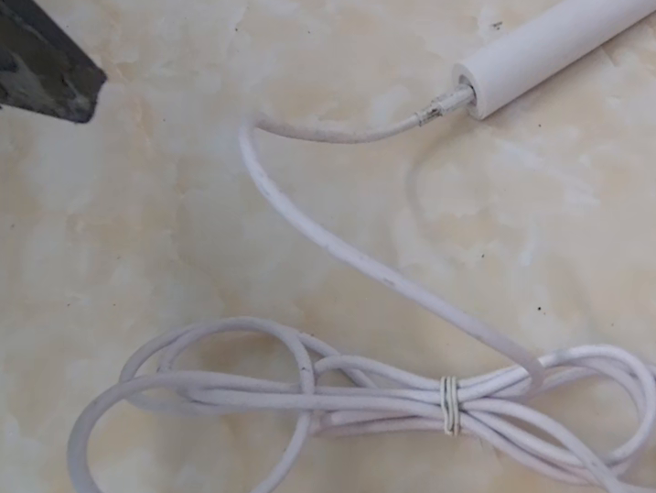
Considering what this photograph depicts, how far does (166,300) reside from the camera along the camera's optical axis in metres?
0.251

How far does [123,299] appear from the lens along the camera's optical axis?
0.256m

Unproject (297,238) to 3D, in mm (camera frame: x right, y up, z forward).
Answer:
(-9, 2, 253)

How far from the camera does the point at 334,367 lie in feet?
0.696

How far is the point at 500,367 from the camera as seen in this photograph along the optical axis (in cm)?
20.5

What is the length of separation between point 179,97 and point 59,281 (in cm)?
9.2

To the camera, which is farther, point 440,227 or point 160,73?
point 160,73

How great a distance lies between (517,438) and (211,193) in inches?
6.21

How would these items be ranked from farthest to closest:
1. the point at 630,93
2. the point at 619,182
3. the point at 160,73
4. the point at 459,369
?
the point at 160,73
the point at 630,93
the point at 619,182
the point at 459,369

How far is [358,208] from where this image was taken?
254 millimetres

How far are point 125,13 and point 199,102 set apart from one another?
7.4cm

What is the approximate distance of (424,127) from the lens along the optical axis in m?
0.269

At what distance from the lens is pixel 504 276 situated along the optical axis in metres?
0.224

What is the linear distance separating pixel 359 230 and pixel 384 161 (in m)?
0.034

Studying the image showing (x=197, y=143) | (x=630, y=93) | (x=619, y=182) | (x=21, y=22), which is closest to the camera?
(x=21, y=22)

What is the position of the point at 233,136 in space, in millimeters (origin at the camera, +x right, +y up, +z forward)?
(-36, 43, 289)

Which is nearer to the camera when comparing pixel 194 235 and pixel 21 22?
pixel 21 22

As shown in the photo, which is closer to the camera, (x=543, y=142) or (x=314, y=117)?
(x=543, y=142)

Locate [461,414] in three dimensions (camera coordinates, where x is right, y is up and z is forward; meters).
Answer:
(0.043, -0.050, 0.188)

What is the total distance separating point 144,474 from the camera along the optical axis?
217mm

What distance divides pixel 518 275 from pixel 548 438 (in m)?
0.062

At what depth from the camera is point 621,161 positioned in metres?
0.239

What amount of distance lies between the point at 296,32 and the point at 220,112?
0.055 metres
